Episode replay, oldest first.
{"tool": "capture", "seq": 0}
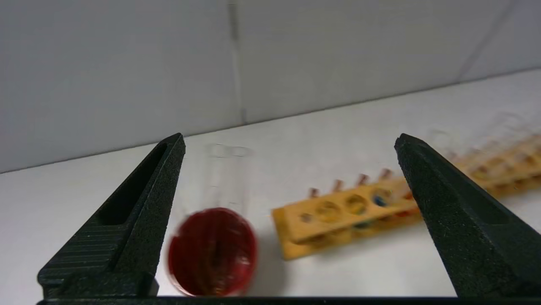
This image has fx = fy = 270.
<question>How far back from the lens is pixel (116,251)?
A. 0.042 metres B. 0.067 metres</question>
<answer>B</answer>
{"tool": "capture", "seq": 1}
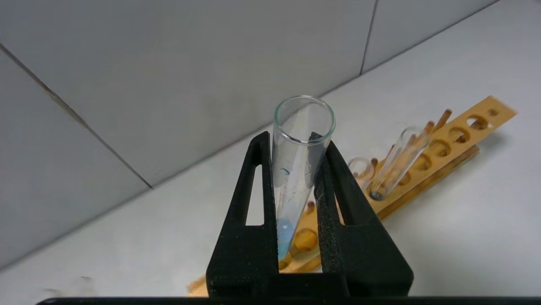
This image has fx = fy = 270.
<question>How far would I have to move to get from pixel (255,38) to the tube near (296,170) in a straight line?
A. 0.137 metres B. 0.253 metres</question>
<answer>B</answer>
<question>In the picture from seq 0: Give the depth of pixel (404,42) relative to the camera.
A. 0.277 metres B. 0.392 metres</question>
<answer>B</answer>
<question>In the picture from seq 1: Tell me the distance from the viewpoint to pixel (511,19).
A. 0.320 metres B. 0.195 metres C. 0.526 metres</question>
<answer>C</answer>
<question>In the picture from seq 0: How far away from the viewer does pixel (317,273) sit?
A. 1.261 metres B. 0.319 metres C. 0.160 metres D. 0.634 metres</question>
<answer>B</answer>
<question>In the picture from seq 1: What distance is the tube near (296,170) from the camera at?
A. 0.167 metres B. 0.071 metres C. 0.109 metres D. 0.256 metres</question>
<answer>C</answer>
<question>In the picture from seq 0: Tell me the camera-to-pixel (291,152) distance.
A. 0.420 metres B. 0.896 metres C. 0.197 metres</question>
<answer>A</answer>
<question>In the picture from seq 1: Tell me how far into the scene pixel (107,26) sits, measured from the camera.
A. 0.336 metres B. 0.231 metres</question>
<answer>B</answer>
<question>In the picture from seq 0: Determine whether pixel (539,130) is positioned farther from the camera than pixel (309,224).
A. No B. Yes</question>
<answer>B</answer>
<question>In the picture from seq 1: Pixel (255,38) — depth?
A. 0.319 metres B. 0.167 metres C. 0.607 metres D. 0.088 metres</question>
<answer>A</answer>
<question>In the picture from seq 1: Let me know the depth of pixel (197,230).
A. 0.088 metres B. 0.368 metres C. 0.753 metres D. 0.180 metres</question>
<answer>B</answer>
